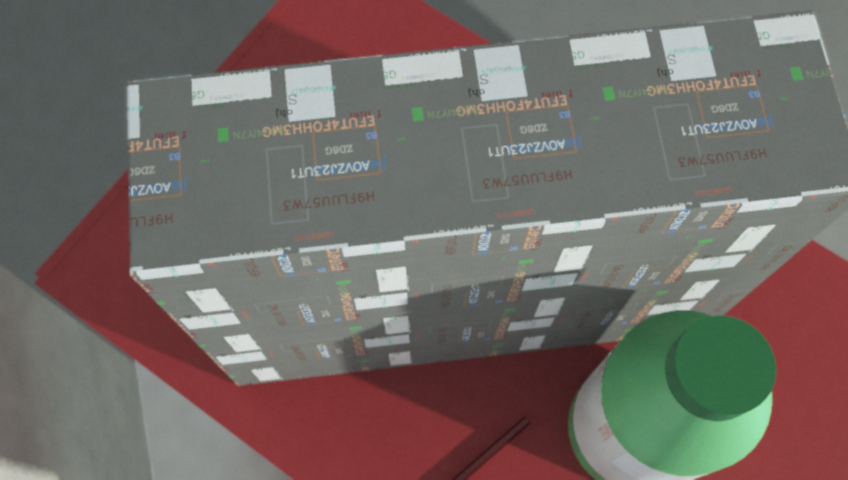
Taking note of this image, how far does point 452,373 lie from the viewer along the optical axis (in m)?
0.410

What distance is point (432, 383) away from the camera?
0.408 metres

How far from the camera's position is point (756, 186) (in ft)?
0.867

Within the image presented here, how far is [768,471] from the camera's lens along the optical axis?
396 mm

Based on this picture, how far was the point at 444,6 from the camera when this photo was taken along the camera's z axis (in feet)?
5.851

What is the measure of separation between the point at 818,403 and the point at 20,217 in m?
1.515

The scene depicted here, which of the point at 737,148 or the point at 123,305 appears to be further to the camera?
the point at 123,305

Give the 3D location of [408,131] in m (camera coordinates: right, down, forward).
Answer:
(-0.004, -0.031, 0.270)

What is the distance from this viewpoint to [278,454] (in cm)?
39.8

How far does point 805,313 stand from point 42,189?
4.927ft

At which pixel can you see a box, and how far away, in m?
[480, 192], 0.263 m

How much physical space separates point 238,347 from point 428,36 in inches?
7.86

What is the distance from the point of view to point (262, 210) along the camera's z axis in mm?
261

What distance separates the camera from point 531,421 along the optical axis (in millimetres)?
403

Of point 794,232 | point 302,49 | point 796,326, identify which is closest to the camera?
point 794,232

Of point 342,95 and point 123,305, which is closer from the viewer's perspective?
point 342,95

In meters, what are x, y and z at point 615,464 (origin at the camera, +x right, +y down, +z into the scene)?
(0.071, 0.084, 0.348)

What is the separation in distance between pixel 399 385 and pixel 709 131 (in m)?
0.191
